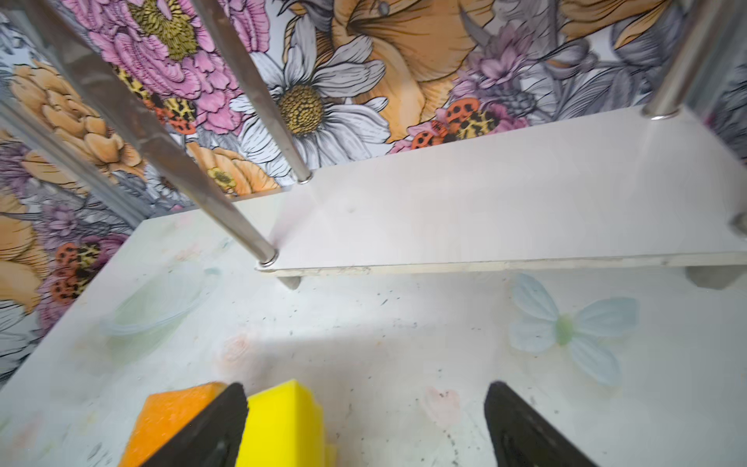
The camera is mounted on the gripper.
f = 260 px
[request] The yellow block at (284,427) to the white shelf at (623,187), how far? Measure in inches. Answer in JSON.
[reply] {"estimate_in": 14.0}
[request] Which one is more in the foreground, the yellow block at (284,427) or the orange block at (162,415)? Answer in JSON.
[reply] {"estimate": "yellow block"}
